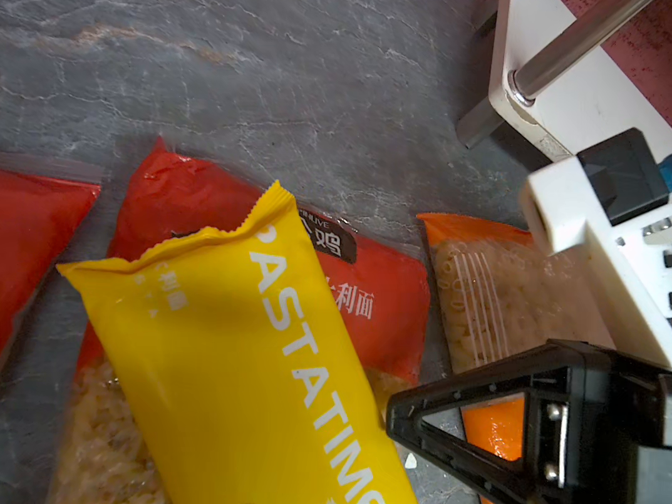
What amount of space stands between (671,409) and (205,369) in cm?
14.4

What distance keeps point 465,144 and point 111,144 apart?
274 mm

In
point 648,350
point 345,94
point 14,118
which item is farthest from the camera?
point 345,94

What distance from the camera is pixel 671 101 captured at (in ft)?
2.09

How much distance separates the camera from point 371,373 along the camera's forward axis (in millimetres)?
207

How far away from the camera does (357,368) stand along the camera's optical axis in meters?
0.17

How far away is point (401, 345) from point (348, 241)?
60 millimetres

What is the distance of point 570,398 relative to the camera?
0.440 feet

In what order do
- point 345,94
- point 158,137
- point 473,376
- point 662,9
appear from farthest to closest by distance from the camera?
1. point 662,9
2. point 345,94
3. point 158,137
4. point 473,376

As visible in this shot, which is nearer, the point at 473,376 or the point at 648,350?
the point at 648,350

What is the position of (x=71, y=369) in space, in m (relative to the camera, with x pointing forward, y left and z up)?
(0.191, 0.109, -0.047)

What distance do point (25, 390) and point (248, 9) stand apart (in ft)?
0.82

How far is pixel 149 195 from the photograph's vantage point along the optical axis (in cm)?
20.1

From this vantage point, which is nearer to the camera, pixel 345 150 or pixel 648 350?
pixel 648 350

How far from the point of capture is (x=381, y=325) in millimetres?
218

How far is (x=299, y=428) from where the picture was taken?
0.505 feet

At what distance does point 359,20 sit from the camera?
14.41 inches

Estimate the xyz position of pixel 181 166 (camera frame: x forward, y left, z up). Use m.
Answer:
(0.213, 0.070, 0.036)

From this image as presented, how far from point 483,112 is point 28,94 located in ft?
0.98

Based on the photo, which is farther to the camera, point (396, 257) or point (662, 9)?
point (662, 9)

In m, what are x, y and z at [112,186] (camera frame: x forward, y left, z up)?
(0.227, 0.107, 0.029)

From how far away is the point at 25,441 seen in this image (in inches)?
6.92

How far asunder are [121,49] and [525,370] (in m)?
0.26
